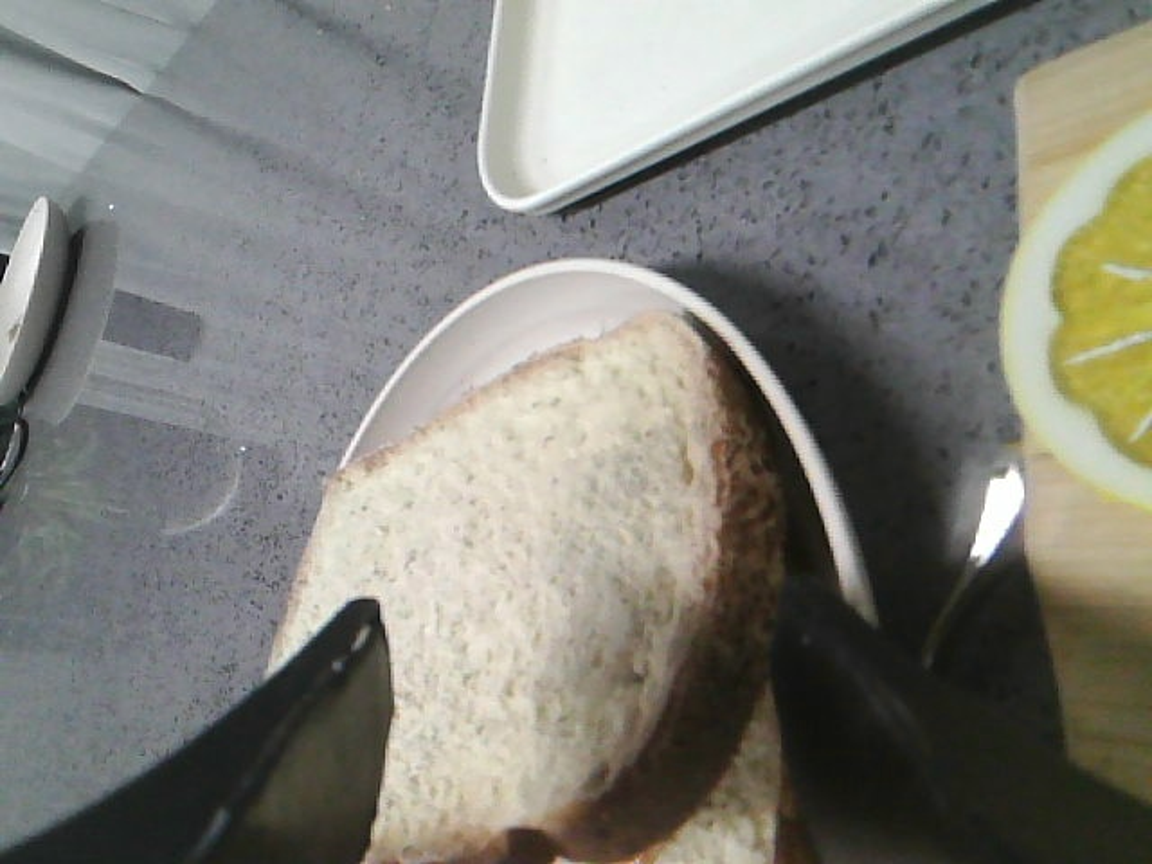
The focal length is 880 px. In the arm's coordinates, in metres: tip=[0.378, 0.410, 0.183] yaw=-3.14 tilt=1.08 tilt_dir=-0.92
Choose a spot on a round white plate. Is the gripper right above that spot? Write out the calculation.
Round white plate: pixel (549, 305)
Going straight down, the gripper lands at: (709, 668)
Error right in the image ≈ -0.057 m
Error up in the image ≈ 0.094 m
Image right, in the arm's axes = (cos(yaw), sin(yaw)) = (cos(-3.14), sin(-3.14)) = (-1.000, -0.002)
Image up, in the arm's axes = (-sin(yaw), cos(yaw)) = (0.002, -1.000)
Move = error right * image right + error up * image up = -0.057 * (-1.000, -0.002) + 0.094 * (0.002, -1.000) = (0.057, -0.094) m
Goal = tip + move = (0.378, 0.410) + (0.057, -0.094) = (0.435, 0.316) m
Distance to move = sqrt(0.057^2 + (-0.094)^2) = 0.110 m
Lined up (within 0.02 m)? 0.110 >= 0.02, so no
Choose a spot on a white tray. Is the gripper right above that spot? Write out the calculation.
White tray: pixel (602, 89)
Going straight down, the gripper lands at: (709, 668)
Error right in the image ≈ -0.056 m
Error up in the image ≈ 0.174 m
Image right, in the arm's axes = (cos(yaw), sin(yaw)) = (cos(-3.14), sin(-3.14)) = (-1.000, -0.002)
Image up, in the arm's axes = (-sin(yaw), cos(yaw)) = (0.002, -1.000)
Move = error right * image right + error up * image up = -0.056 * (-1.000, -0.002) + 0.174 * (0.002, -1.000) = (0.056, -0.174) m
Goal = tip + move = (0.378, 0.410) + (0.056, -0.174) = (0.434, 0.236) m
Distance to move = sqrt(0.056^2 + (-0.174)^2) = 0.183 m
Lined up (within 0.02 m)? 0.183 >= 0.02, so no
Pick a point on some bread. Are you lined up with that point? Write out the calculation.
Bread: pixel (566, 544)
Going straight down, the gripper lands at: (709, 668)
Error right in the image ≈ -0.028 m
Error up in the image ≈ 0.024 m
Image right, in the arm's axes = (cos(yaw), sin(yaw)) = (cos(-3.14), sin(-3.14)) = (-1.000, -0.002)
Image up, in the arm's axes = (-sin(yaw), cos(yaw)) = (0.002, -1.000)
Move = error right * image right + error up * image up = -0.028 * (-1.000, -0.002) + 0.024 * (0.002, -1.000) = (0.028, -0.024) m
Goal = tip + move = (0.378, 0.410) + (0.028, -0.024) = (0.406, 0.386) m
Distance to move = sqrt(0.028^2 + (-0.024)^2) = 0.037 m
Lined up (within 0.02 m)? 0.037 >= 0.02, so no
